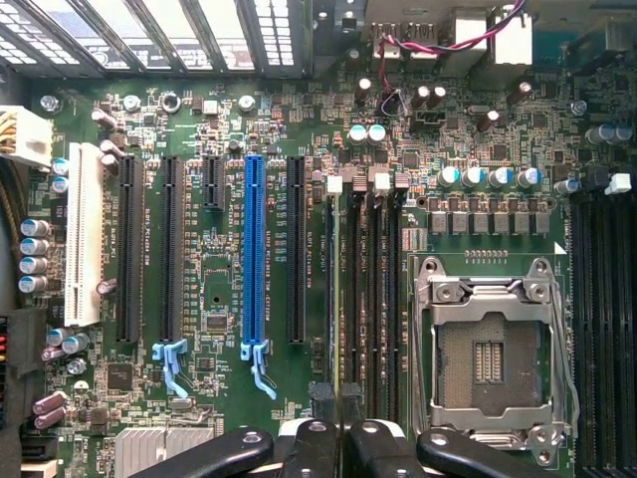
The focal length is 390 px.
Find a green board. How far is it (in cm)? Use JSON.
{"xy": [219, 299], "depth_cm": 19.5}
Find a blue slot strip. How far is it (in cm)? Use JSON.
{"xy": [254, 248], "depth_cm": 18.9}
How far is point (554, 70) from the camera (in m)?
0.20
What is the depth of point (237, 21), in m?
0.15
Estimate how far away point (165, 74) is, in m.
0.20
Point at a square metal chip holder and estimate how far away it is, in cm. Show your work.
Pixel: (493, 349)
Edges: (411, 359), (567, 362)
Apparent size = sqrt((567 - 411)^2 + (362 - 359)^2) = 156 px
Real size: about 7.8 cm
Depth = focal length * real size / apparent size = 390 * 7.8 / 156 = 19.5 cm
